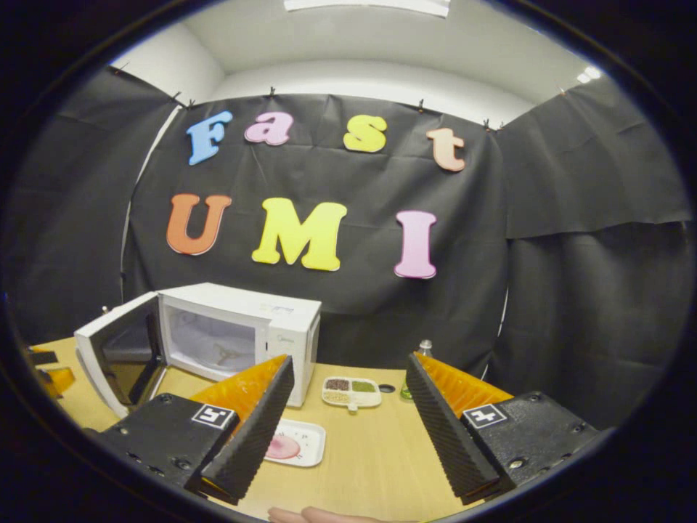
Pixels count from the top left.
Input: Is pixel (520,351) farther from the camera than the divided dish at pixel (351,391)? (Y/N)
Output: Y.
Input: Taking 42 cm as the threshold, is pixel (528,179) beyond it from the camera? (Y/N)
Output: Y.
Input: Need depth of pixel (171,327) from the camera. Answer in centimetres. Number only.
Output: 44.1
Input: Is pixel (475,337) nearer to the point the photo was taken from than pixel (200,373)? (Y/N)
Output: N.
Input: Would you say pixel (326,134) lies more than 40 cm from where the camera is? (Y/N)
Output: Y.
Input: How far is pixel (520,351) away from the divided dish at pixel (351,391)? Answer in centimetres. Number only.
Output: 67.9
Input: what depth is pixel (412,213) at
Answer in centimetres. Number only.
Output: 85.2
